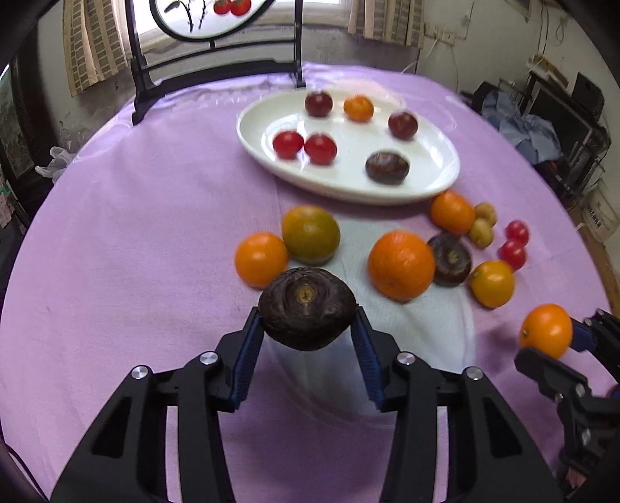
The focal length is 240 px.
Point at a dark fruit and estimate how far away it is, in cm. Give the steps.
Location: (306, 306)
Opposite edges: (274, 339), (336, 277)
Size in the image = sqrt((336 - 274)**2 + (339 - 277)**2) = 88 px
Physical size ~ 4.3 cm
Distance = focal length * physical size / size in the image = 240 * 4.3 / 88 = 11.7 cm
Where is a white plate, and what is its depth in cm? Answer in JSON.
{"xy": [431, 154], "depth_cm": 25.0}
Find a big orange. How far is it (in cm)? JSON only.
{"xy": [401, 260], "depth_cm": 13.2}
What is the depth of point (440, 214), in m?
0.178
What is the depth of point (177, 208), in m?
0.197
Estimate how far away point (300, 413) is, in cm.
11.5
